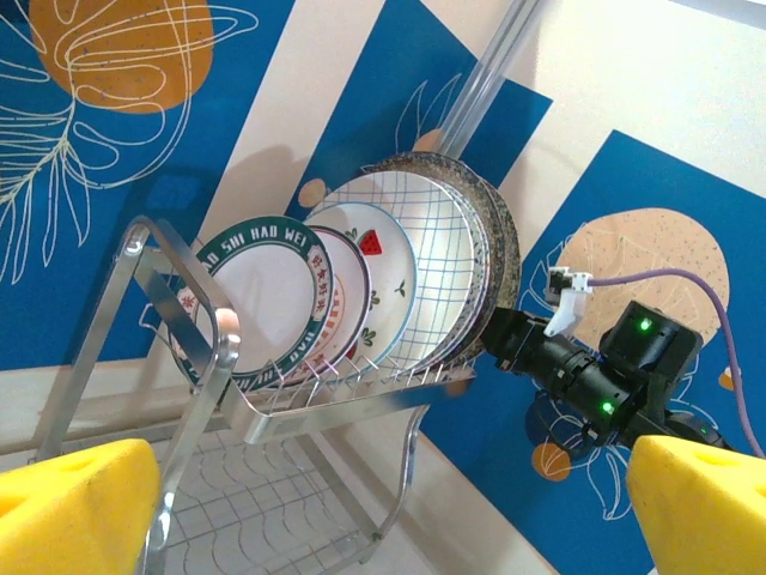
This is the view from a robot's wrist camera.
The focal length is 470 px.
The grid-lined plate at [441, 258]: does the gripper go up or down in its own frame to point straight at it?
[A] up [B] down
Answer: B
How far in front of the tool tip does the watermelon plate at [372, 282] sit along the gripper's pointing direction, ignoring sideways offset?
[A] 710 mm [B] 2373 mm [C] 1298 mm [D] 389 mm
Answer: D
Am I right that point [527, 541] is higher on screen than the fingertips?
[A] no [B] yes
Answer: A
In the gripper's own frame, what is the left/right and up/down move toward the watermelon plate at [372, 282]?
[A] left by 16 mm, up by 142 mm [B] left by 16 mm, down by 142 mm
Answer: B
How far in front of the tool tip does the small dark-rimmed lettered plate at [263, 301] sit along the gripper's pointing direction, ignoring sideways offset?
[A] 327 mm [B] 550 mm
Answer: A
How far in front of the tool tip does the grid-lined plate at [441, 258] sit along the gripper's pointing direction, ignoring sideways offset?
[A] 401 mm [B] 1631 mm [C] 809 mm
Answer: A
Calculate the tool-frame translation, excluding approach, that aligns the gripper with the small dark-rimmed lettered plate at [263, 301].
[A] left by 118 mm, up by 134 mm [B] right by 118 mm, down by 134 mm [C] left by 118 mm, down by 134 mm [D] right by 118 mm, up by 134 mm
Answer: C
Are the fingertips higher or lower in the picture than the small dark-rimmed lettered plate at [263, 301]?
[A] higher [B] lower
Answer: B
